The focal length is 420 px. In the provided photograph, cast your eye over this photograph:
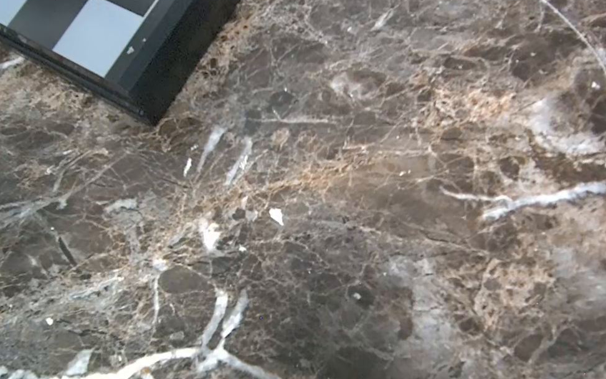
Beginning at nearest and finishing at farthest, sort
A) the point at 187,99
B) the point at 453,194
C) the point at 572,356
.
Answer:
the point at 572,356
the point at 453,194
the point at 187,99

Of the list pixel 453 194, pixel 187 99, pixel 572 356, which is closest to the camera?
pixel 572 356

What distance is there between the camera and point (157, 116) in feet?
0.682

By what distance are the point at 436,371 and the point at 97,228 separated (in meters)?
0.159

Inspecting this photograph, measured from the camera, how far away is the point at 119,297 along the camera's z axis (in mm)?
177

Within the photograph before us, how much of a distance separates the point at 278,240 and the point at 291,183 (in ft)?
0.084

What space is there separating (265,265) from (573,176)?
0.423ft

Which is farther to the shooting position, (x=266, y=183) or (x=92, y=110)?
(x=92, y=110)

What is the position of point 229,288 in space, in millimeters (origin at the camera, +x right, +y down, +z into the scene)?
(-31, 40, 174)

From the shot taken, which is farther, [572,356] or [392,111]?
[392,111]

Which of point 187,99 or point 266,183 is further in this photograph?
point 187,99

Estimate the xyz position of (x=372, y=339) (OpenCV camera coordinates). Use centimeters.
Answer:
(2.7, 5.5, 15.9)

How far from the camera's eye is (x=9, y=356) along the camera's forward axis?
17.2 centimetres

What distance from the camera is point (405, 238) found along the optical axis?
174mm

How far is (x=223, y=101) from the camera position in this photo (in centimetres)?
21.2

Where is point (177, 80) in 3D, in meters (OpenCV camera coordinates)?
(-0.061, -0.048, 0.211)

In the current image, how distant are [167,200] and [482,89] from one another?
5.86 inches

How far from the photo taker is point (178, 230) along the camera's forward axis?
18.7 centimetres

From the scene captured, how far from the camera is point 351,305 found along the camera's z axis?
6.52 inches

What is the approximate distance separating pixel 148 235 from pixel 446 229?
0.130 m

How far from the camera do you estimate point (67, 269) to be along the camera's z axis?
7.31 inches

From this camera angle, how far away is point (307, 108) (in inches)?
8.04

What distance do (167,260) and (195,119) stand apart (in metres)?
0.066
